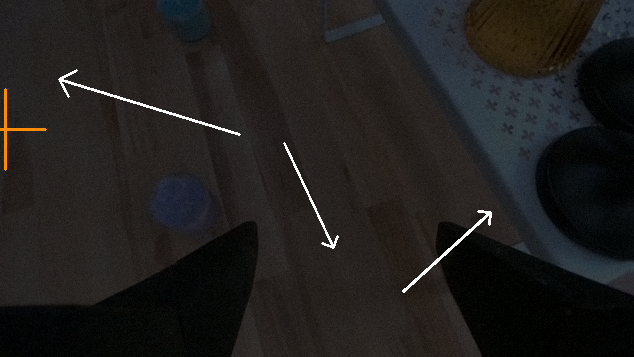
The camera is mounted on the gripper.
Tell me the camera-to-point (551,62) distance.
18.4 centimeters
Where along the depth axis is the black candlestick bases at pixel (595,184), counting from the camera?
15.4 centimeters
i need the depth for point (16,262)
30.4 centimeters
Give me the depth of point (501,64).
18.6 centimeters
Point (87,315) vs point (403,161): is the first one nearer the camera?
Yes
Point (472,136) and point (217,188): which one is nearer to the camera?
Point (472,136)
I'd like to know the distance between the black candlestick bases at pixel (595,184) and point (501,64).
8.2 centimeters
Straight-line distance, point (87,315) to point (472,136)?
18.1 centimeters
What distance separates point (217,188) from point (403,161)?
19.5 centimeters
